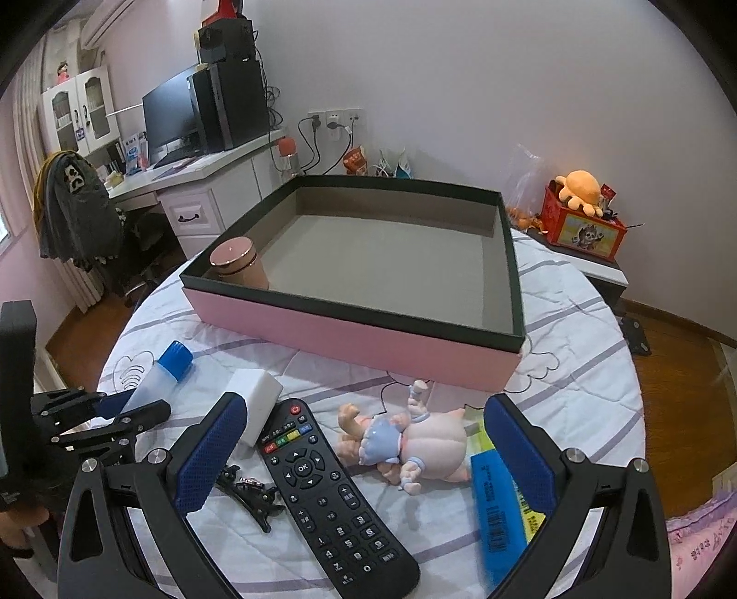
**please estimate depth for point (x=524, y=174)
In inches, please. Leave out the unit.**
32.4

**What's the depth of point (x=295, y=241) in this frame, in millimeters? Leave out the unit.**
333

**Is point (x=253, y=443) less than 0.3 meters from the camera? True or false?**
true

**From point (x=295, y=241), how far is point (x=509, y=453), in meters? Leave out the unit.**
0.318

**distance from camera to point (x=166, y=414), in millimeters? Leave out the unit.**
175

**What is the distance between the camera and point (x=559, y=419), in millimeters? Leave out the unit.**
160

